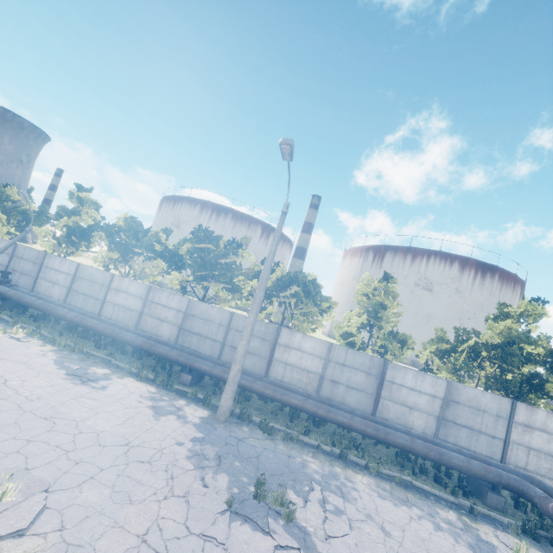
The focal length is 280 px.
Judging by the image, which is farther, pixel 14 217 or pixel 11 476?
pixel 14 217

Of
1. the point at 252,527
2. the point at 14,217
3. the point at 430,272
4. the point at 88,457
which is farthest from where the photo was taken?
the point at 430,272

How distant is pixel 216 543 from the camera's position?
5422 millimetres

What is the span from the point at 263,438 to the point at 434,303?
72697mm

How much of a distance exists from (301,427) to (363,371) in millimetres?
4474

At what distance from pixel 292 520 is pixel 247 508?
110cm

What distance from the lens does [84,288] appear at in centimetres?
1841

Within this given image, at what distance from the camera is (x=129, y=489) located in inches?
239

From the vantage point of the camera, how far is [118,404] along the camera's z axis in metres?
9.48

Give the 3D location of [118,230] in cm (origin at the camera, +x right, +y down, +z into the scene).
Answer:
(-1223, -358, 2144)

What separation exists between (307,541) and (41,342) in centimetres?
1381

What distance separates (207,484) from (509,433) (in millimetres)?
13878

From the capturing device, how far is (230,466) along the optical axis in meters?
7.82

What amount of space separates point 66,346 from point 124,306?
443 cm

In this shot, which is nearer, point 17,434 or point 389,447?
point 17,434

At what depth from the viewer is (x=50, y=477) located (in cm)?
578

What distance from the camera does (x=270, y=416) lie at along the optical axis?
488 inches

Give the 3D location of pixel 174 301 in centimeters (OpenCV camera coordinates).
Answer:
(-630, 157, 1702)

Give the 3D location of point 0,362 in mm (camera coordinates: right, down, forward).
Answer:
(-9930, 3092, 9945)

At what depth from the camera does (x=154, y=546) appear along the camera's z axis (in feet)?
16.4

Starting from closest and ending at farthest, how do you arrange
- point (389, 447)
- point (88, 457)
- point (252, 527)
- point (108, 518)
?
point (108, 518), point (252, 527), point (88, 457), point (389, 447)

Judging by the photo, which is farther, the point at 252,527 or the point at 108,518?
the point at 252,527

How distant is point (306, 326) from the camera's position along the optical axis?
20219 mm
